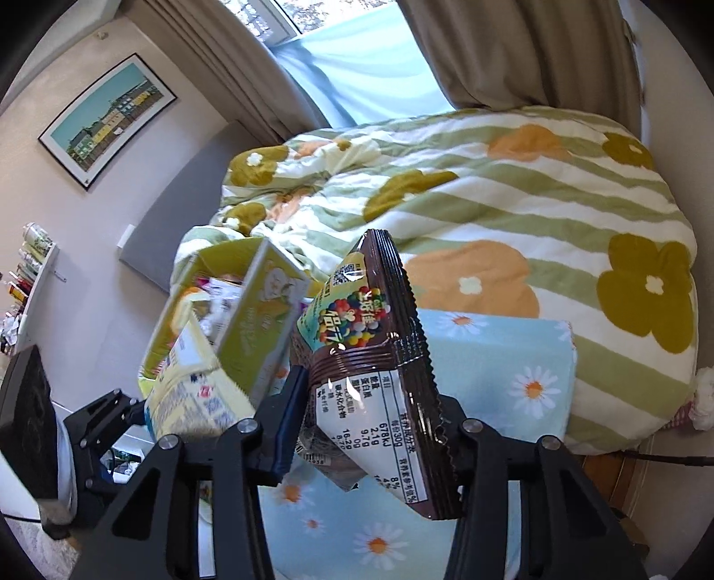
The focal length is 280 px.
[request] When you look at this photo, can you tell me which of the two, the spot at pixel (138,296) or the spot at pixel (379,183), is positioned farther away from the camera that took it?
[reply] the spot at pixel (138,296)
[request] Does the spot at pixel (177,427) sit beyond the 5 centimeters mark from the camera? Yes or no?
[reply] yes
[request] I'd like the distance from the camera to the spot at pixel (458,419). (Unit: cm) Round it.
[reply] 8 centimeters
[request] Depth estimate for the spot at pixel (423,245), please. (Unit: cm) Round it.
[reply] 67 centimeters
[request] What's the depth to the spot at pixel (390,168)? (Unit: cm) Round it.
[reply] 92 centimeters
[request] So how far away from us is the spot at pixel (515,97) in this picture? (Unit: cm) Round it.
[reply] 74 centimeters
